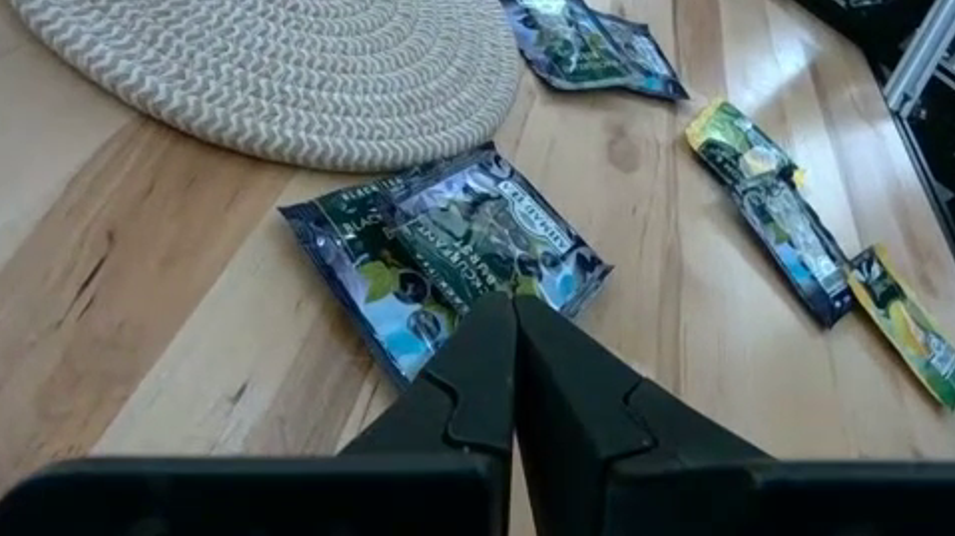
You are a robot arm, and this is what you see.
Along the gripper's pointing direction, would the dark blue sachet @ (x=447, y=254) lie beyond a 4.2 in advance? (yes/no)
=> No
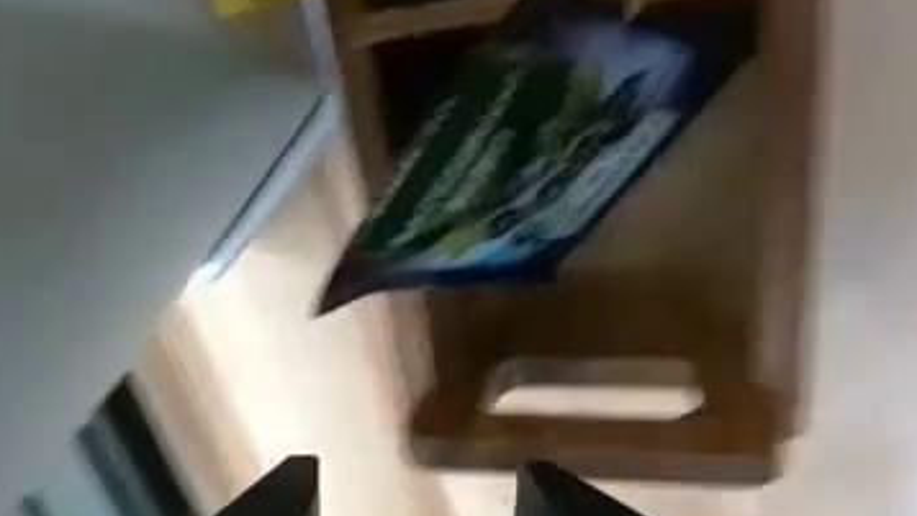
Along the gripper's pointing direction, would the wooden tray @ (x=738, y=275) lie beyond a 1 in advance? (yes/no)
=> Yes
